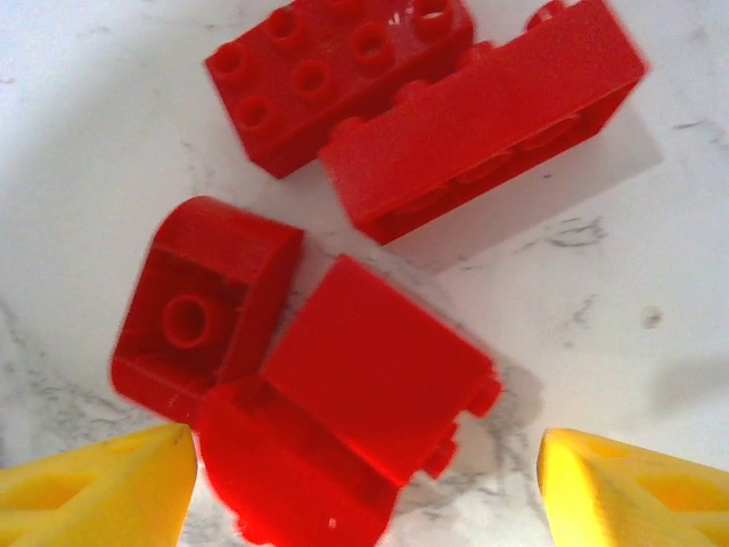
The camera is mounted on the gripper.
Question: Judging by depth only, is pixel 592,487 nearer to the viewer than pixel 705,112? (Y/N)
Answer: Y

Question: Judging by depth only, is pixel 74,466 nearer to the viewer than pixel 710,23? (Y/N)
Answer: Y

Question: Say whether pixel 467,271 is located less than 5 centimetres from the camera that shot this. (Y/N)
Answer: N

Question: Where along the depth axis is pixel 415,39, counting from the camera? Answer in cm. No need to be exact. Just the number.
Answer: 10

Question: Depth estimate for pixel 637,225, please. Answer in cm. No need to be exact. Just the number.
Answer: 11

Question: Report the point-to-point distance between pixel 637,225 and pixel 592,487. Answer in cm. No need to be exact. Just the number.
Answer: 7

